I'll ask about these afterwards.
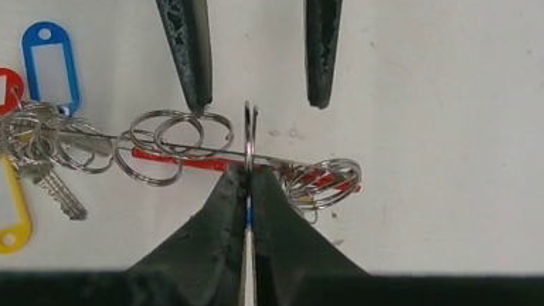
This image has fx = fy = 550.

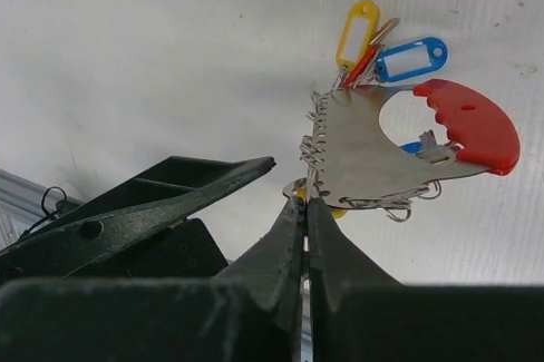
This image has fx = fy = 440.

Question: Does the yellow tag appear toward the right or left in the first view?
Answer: left

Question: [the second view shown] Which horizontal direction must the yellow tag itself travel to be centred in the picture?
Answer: left

